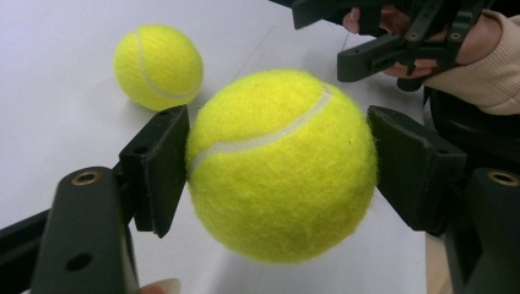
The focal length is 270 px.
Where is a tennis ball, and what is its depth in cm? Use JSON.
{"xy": [282, 165], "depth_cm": 7.2}
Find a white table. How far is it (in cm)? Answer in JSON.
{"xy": [55, 123], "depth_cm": 20.6}
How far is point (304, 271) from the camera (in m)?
0.174
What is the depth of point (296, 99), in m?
0.076
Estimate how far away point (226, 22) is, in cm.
33.6
